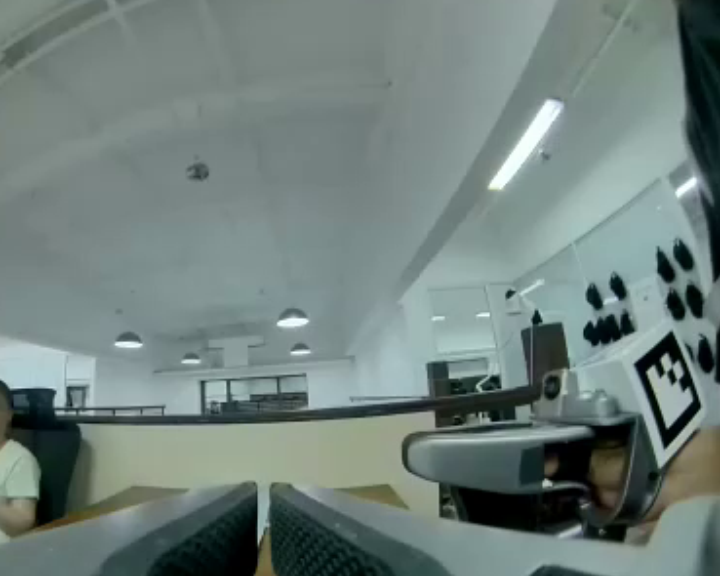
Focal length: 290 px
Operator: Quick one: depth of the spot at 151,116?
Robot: 200 cm from the camera.
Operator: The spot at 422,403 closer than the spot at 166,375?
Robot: yes
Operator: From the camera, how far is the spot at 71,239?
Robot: About 267 cm.
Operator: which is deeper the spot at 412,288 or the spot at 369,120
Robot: That would be the spot at 412,288.
